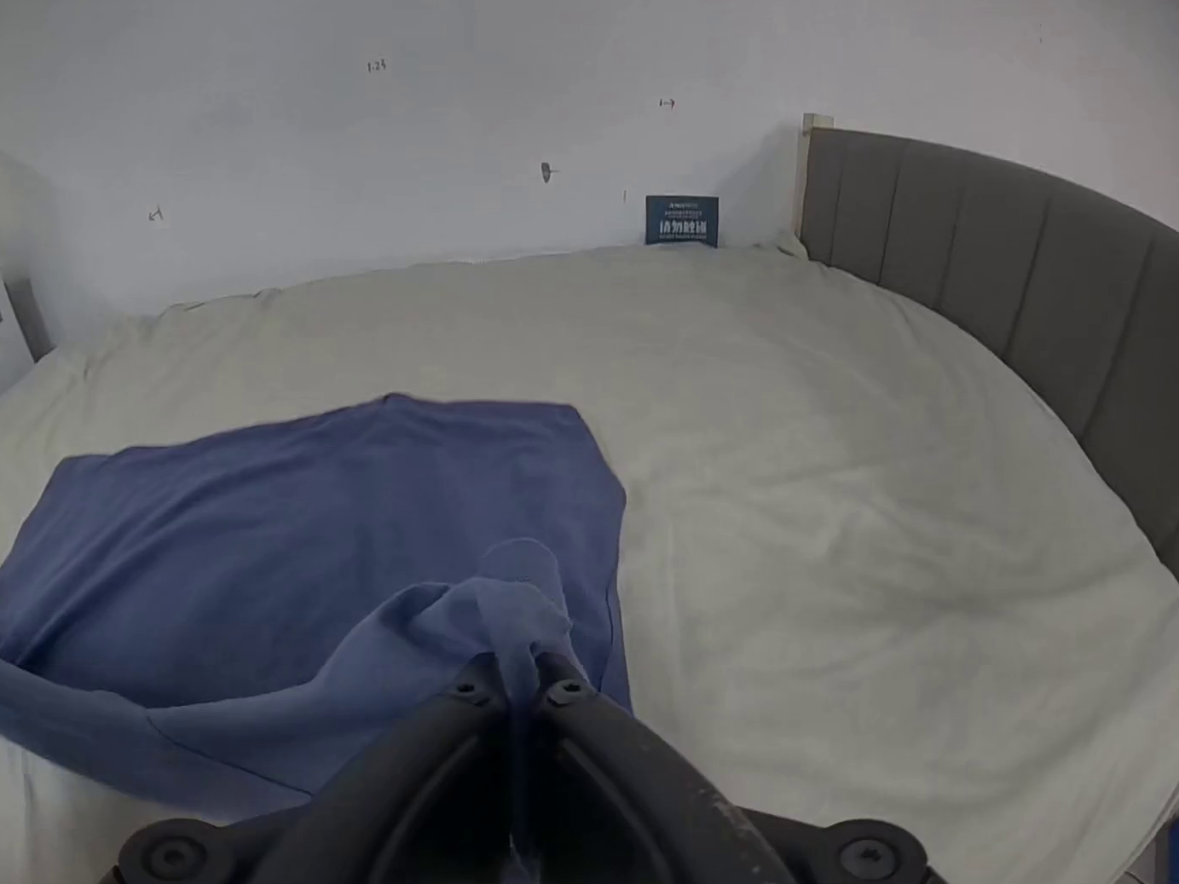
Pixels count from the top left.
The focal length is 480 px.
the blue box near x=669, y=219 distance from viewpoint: 1.010 metres
